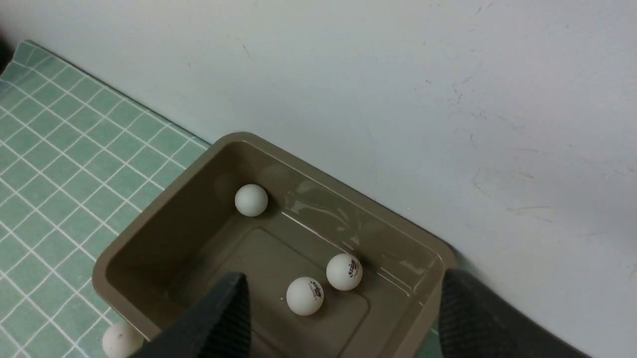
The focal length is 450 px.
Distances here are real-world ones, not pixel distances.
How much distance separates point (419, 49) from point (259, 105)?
0.640 feet

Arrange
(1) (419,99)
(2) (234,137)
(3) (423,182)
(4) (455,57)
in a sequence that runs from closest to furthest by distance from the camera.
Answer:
(4) (455,57) → (1) (419,99) → (3) (423,182) → (2) (234,137)

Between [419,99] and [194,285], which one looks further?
[194,285]

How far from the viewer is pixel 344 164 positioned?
41.3 centimetres

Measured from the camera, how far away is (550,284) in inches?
14.90

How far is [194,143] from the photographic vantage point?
25.47 inches

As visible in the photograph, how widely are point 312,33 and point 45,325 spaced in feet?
1.46

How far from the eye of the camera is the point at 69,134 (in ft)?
2.11

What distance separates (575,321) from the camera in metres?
0.41

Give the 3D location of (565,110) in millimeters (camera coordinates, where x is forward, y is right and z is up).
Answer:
(246, 129, 42)

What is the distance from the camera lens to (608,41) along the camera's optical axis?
20.5cm

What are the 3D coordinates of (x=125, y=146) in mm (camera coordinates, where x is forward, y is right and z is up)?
(636, -284, 57)

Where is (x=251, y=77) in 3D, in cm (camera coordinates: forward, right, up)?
(38.9, -6.6, 9.5)

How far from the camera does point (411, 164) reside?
35.1 centimetres

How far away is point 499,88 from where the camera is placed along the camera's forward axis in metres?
0.26

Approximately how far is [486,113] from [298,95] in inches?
6.17

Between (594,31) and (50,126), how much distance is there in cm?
68.2

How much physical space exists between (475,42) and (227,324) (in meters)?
0.20

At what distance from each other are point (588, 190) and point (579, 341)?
0.22 meters

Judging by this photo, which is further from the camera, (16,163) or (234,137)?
(16,163)

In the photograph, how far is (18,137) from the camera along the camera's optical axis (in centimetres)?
63.6

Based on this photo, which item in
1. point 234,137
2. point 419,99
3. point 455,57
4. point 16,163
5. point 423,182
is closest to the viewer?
point 455,57

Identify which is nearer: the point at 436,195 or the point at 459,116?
the point at 459,116
